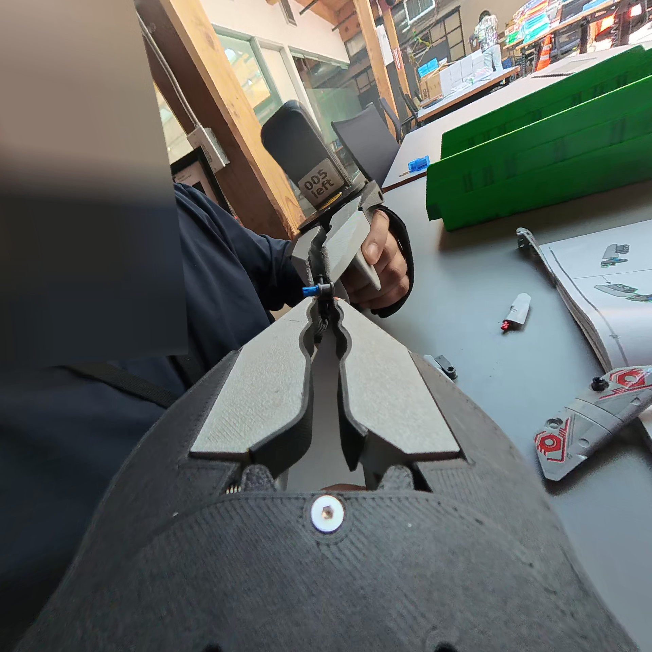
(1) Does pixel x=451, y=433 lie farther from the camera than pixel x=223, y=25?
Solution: No
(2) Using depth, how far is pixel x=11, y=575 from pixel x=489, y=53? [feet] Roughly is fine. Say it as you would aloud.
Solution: Fourteen feet
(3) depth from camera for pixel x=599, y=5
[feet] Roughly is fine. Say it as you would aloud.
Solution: Ten feet
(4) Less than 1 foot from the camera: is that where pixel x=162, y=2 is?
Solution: No
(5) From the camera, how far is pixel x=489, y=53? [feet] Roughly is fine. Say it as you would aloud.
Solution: Nine feet
